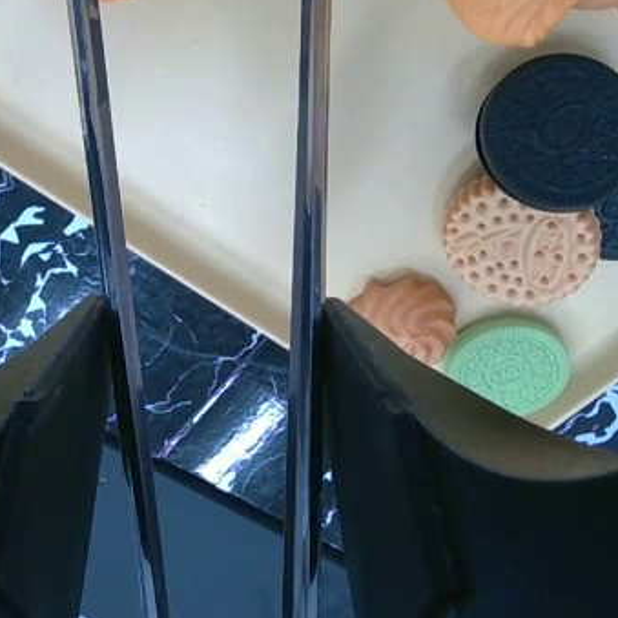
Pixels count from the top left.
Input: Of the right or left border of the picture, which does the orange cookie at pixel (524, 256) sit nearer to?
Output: right
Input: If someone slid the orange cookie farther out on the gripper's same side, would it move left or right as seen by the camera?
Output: right
